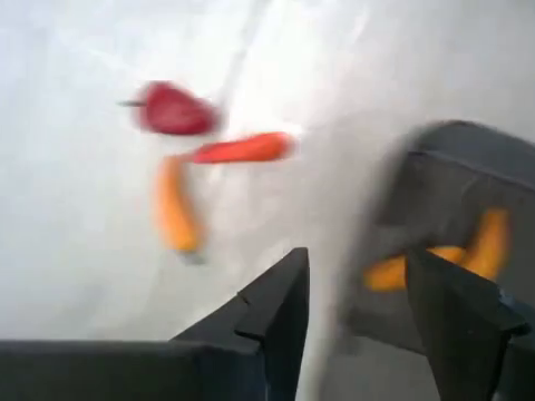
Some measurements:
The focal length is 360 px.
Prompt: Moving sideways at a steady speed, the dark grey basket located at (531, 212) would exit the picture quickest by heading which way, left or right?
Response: right

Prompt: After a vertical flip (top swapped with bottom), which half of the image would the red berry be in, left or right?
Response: left

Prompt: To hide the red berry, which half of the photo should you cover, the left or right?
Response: left

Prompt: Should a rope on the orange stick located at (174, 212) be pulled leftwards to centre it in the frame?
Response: no

